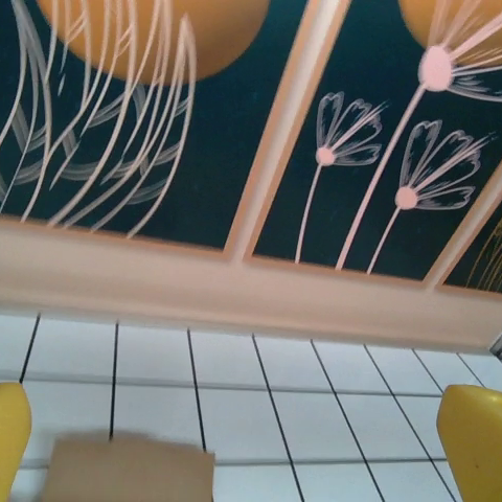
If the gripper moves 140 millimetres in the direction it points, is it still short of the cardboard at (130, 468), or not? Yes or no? Yes.
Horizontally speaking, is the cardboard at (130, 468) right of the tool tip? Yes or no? No.
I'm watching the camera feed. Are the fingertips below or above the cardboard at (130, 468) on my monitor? Above.
